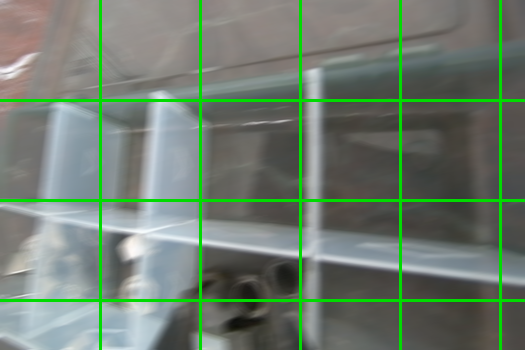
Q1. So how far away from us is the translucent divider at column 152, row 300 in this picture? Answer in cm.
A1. About 11.7 cm.

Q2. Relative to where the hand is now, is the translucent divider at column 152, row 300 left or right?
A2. Left.

